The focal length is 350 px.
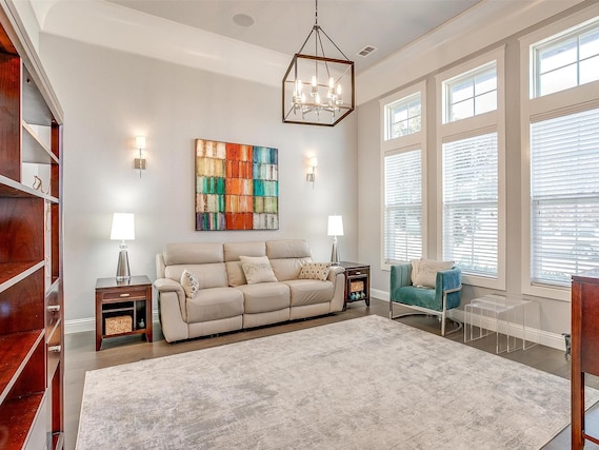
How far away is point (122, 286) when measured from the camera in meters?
3.66

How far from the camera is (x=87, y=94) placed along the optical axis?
4.15m

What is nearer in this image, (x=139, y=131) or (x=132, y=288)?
(x=132, y=288)

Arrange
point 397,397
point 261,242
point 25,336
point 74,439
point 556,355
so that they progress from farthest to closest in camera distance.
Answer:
point 261,242
point 556,355
point 397,397
point 74,439
point 25,336

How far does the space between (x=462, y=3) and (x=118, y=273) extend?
5.06 metres

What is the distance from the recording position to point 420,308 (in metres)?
4.27

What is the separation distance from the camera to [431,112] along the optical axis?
4932 millimetres

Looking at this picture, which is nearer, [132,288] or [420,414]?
[420,414]

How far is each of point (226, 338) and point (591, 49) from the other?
477cm

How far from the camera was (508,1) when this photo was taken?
381 centimetres

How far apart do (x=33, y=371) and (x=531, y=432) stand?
266cm

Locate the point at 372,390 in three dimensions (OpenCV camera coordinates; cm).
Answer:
(56, 127, 266)

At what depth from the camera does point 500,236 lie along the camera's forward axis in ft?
13.4

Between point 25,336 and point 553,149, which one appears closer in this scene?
point 25,336

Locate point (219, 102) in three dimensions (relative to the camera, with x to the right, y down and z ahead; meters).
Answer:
(-1.14, -1.74, 4.95)

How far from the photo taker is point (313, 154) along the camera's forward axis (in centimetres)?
579

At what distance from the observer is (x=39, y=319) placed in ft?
4.52

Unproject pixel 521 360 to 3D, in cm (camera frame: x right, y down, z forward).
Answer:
(208, 127, 324)

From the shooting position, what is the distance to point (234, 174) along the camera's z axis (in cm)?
500

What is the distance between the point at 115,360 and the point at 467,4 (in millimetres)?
5401

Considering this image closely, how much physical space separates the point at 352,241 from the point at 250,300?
8.88 ft

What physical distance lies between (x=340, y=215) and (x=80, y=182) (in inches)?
150

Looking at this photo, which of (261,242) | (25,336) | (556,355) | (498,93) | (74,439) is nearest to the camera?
(25,336)
